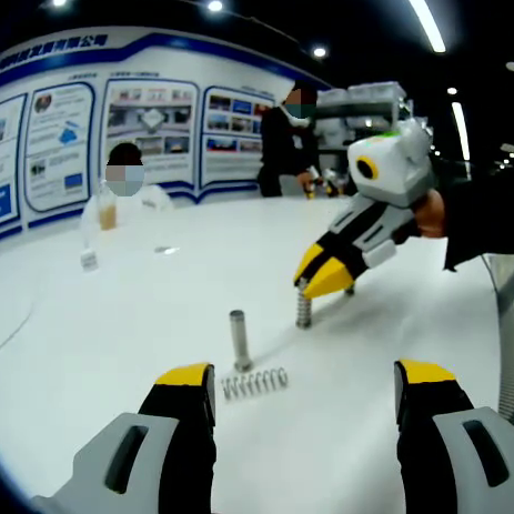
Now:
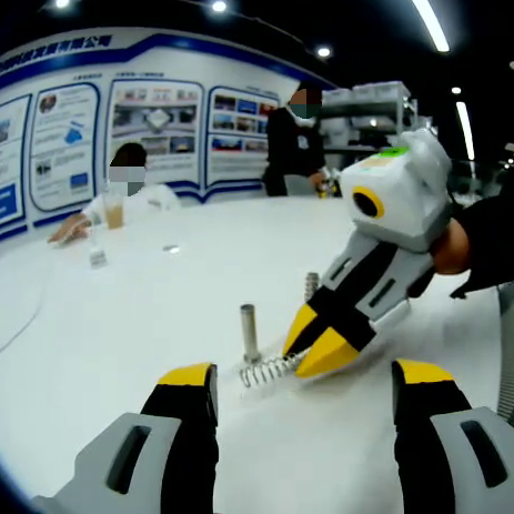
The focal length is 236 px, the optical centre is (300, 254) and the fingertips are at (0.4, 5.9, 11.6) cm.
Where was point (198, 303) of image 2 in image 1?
[189, 307]
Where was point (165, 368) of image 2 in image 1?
[163, 368]
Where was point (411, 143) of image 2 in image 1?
[400, 129]
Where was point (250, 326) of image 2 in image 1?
[240, 333]
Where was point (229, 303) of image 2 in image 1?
[220, 308]
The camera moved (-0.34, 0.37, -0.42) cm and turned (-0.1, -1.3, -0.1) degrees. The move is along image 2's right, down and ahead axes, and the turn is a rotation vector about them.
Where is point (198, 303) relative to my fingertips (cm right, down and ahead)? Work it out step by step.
In image 1: (189, 307)
Lens distortion: too large to triangulate
Estimated depth ~ 27.8 cm
Right of the camera ~ -13.1 cm
Down from the camera ~ 6.3 cm
Offset = (right, down, depth) - fingertips = (-13.1, 6.3, 27.8) - (0.4, 5.9, 11.6) = (-13.5, 0.4, 16.2) cm
Would the fingertips close on that exact spot? no
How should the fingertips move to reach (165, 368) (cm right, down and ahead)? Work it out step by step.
In image 1: (163, 368)
Lens distortion: too large to triangulate
Estimated depth ~ 17.0 cm
Right of the camera ~ -12.1 cm
Down from the camera ~ 10.3 cm
Offset = (right, down, depth) - fingertips = (-12.1, 10.3, 17.0) - (0.4, 5.9, 11.6) = (-12.5, 4.4, 5.4) cm
Would the fingertips close on that exact spot? no
